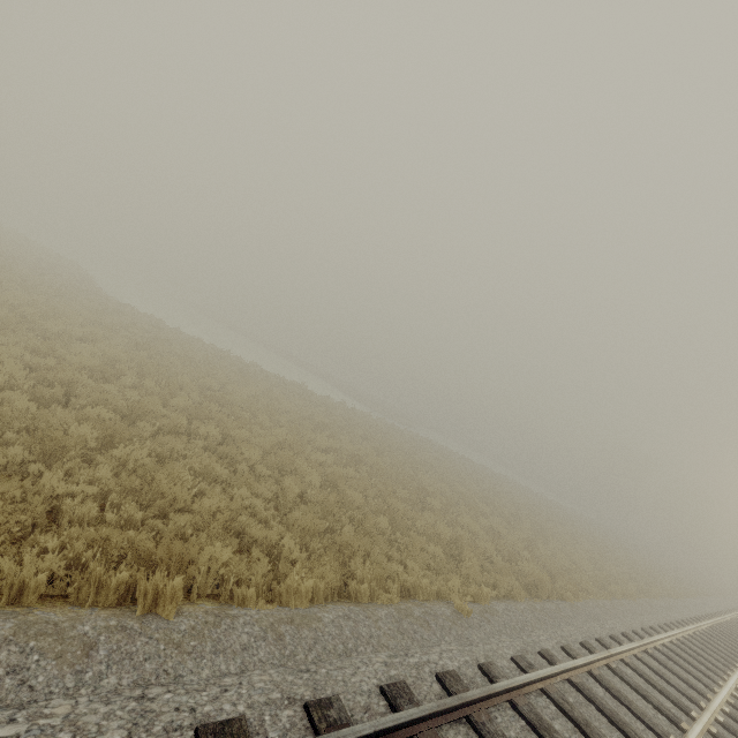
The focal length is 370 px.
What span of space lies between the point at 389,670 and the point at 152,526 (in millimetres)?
4071

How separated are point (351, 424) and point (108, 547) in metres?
19.0

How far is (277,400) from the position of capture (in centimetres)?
1875

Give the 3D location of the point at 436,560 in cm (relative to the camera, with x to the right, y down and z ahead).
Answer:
(178, 506, 973)

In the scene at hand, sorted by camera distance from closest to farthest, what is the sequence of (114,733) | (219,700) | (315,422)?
(114,733) < (219,700) < (315,422)

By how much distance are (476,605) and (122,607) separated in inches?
267

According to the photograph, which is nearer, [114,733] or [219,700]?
[114,733]

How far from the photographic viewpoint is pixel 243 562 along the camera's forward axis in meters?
5.75

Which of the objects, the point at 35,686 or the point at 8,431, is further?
the point at 8,431

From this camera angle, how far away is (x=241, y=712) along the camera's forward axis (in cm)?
328

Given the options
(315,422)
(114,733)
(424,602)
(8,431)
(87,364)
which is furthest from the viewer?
(315,422)

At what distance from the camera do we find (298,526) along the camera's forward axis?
8016 mm

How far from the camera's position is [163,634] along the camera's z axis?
378 centimetres

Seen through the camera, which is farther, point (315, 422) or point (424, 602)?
point (315, 422)

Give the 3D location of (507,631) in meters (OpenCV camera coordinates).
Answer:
(2.82, 5.32, 7.48)

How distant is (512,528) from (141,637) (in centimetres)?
1767

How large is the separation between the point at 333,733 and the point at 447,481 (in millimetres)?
19577

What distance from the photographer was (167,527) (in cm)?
596

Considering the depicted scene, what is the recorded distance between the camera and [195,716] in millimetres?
3064

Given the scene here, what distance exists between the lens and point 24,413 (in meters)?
6.82

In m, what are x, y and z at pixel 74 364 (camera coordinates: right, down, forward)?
(-7.60, -0.10, 9.52)
